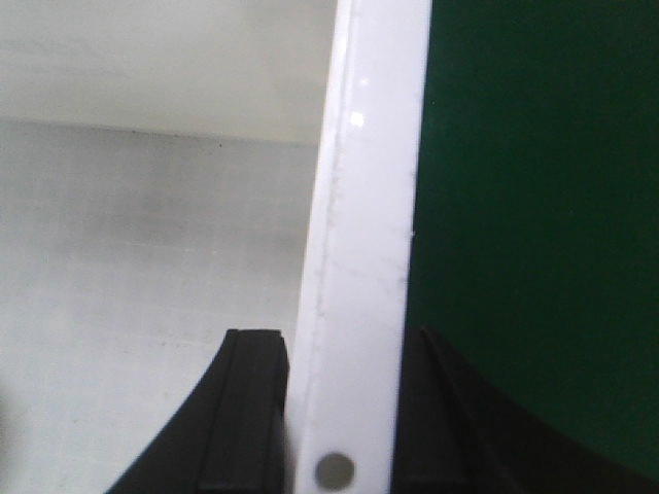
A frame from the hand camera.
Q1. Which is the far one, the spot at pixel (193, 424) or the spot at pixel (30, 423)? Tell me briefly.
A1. The spot at pixel (30, 423) sits farther back.

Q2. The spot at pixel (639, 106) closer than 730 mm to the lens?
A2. Yep

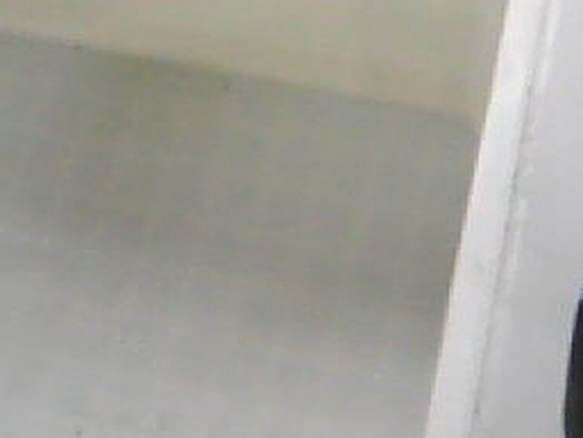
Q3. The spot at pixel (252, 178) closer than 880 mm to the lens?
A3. Yep

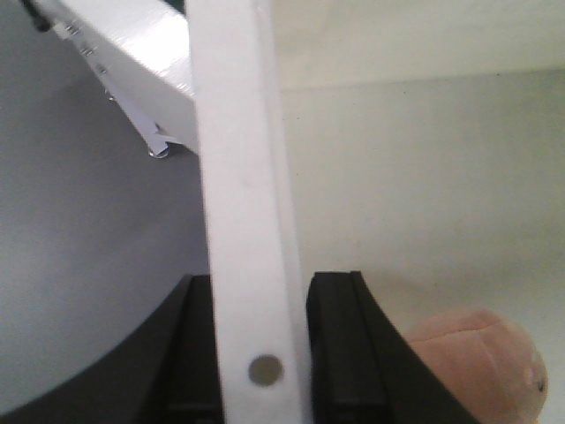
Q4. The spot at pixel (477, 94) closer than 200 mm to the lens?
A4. Nope

